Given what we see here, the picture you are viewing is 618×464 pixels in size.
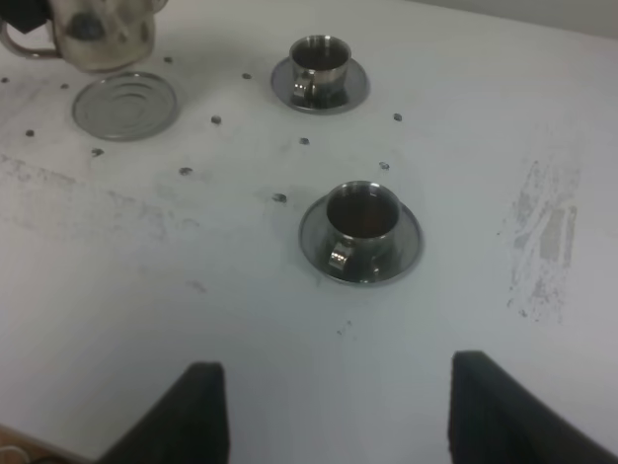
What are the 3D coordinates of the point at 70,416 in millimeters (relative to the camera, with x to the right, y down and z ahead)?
(-148, 115, 373)

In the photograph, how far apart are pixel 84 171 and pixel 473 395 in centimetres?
47.7

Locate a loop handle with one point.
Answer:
(17, 48)

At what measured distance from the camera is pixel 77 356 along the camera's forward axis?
1.313 feet

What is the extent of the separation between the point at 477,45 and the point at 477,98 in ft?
0.308

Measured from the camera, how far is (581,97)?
58.9cm

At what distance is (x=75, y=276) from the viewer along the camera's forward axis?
0.443 meters

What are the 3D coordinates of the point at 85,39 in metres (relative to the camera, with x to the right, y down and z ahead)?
(-0.172, -0.148, 0.464)

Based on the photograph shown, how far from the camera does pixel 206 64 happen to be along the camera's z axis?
24.50 inches

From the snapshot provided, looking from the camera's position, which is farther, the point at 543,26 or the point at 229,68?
the point at 543,26

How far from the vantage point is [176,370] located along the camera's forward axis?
39.3 centimetres

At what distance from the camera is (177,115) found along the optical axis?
567 millimetres

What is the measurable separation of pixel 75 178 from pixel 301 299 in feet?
0.755

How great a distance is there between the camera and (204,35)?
0.657m

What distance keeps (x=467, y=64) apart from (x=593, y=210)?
0.717ft

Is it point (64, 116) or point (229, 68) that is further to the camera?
point (229, 68)

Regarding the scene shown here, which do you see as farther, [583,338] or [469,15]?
[469,15]

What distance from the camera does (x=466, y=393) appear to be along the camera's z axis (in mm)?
105
